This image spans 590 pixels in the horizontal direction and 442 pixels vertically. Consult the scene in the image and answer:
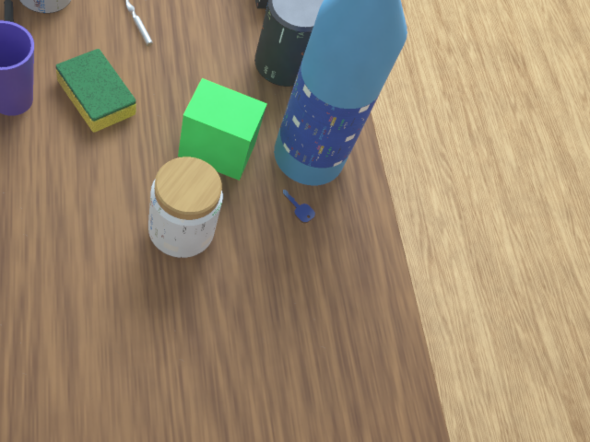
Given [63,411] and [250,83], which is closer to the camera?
[63,411]

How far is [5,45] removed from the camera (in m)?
0.82

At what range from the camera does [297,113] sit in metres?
0.81

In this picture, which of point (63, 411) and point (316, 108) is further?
point (316, 108)

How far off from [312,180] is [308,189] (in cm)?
1.4

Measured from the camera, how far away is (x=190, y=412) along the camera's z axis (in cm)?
74.3

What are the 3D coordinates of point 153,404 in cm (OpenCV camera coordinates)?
(-13.9, 18.1, 73.9)

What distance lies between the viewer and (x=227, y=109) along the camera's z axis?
82.1 cm

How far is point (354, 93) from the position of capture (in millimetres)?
741

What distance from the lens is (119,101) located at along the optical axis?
86.2cm

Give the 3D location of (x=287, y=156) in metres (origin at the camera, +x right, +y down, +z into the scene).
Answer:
(-0.009, -0.075, 0.870)

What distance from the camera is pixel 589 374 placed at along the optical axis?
1.70 metres

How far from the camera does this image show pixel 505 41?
7.047ft

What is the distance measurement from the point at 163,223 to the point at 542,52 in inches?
67.17

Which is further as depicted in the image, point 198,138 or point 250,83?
point 250,83

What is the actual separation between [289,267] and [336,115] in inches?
7.11

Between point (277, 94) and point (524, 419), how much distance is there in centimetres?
102.9
